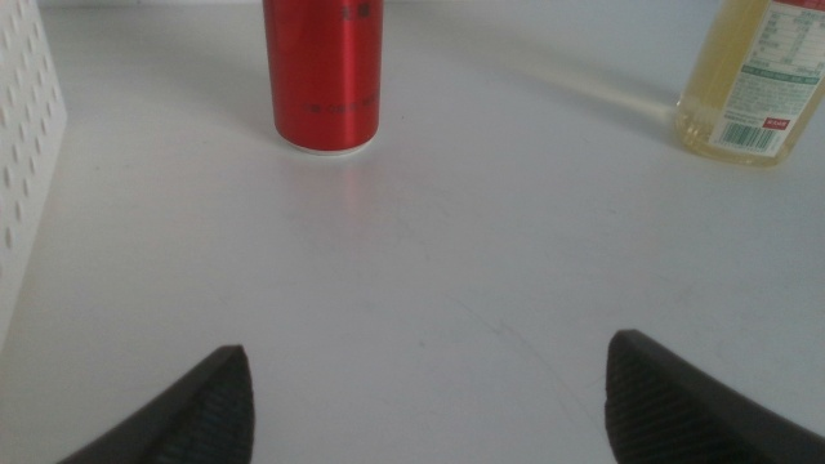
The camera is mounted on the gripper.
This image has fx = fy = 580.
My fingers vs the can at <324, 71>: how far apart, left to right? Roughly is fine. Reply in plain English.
Just about 5cm left.
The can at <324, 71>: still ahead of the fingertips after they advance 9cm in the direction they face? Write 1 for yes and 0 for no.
1
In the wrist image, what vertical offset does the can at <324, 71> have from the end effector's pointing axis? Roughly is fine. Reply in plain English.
4cm up.
